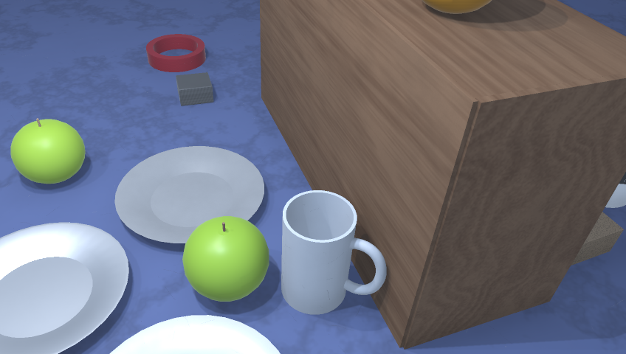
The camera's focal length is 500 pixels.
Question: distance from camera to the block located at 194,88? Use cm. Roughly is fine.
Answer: approx. 76 cm

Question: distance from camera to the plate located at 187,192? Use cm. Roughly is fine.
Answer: approx. 62 cm

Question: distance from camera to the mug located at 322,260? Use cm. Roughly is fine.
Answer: approx. 44 cm

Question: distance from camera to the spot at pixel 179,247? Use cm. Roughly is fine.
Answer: approx. 55 cm

